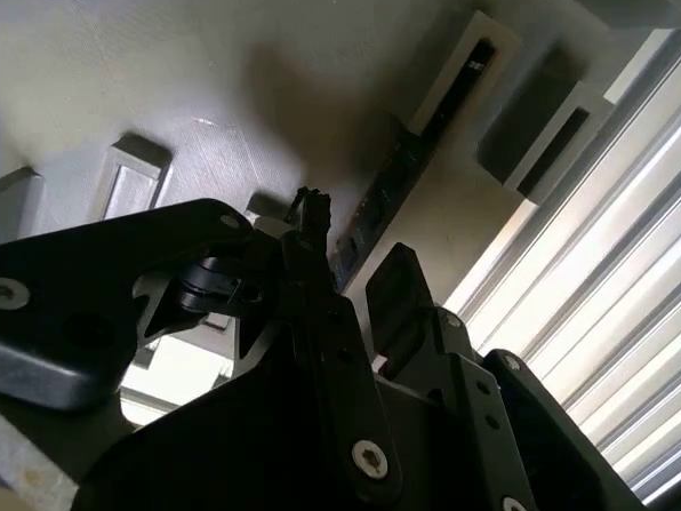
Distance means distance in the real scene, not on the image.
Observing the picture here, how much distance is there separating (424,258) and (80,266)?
0.127m

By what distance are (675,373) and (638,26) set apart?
17.2 centimetres

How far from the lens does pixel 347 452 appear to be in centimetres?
6.1

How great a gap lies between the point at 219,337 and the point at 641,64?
18.5cm

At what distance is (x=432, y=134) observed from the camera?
0.134 metres

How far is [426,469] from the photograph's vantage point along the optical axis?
0.073m

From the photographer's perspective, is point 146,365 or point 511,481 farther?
point 146,365

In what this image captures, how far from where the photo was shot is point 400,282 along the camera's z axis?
0.134 metres

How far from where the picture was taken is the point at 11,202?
5.94 inches

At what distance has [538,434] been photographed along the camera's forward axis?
0.306ft

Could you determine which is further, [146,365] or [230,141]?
[146,365]

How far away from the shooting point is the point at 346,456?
0.199 ft

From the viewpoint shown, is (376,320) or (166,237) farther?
(376,320)

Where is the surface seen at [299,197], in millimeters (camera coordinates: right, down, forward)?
(-14, -20, 154)

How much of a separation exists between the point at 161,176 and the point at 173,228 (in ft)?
0.220

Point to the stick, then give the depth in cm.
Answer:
[389,192], 14.7 cm

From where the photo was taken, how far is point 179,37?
0.447 feet

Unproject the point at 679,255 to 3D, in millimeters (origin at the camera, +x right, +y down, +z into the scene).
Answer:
(142, 0, 190)
